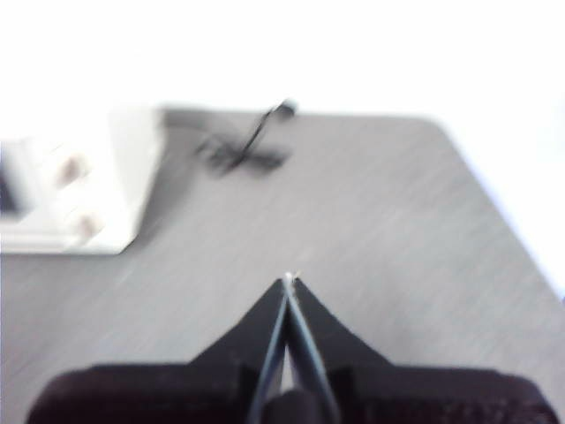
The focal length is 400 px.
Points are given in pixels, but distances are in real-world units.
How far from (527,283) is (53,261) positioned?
23.39 inches

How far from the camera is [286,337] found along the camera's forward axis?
11.4 centimetres

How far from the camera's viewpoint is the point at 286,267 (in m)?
0.504

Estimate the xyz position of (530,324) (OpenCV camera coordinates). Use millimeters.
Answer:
(286, 136, 476)

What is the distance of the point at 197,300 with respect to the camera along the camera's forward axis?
1.494 ft

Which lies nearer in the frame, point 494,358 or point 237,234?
point 494,358

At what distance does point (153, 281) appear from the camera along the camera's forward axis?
46.8 centimetres

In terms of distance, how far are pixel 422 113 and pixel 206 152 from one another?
0.461m

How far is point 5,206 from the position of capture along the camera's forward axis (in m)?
0.411

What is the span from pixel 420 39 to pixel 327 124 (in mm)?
223

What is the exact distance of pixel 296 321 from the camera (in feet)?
0.333

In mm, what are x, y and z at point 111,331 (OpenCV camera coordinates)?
(-186, 126, 418)

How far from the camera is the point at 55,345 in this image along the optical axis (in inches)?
15.75

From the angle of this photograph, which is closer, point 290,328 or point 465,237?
point 290,328

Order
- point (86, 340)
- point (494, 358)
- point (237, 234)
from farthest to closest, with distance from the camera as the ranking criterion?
point (237, 234), point (494, 358), point (86, 340)

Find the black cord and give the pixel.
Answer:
(246, 147)

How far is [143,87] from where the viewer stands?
48.5 centimetres

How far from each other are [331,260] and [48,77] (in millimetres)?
368
